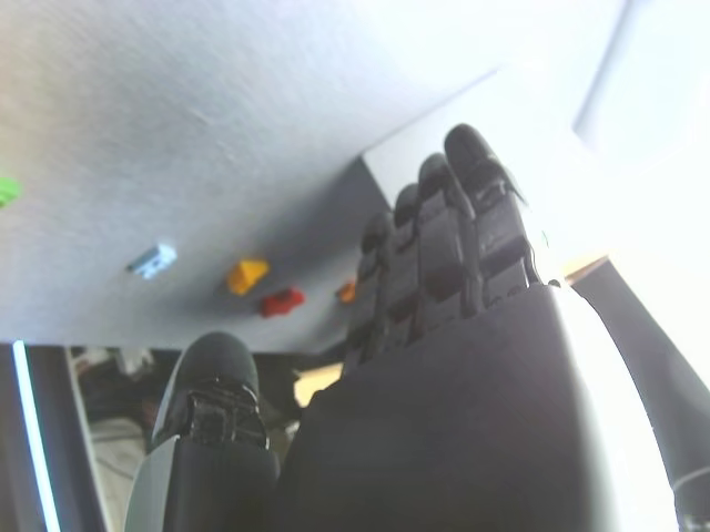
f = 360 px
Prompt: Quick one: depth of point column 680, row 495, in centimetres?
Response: roughly 49.0 centimetres

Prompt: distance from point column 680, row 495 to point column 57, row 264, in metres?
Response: roughly 0.754 metres

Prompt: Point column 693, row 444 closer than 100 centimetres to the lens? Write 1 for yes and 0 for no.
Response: 1

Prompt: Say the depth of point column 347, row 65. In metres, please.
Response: roughly 0.229 metres

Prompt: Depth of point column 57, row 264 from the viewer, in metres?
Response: roughly 0.265 metres

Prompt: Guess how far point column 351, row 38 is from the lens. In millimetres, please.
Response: roughly 213 millimetres

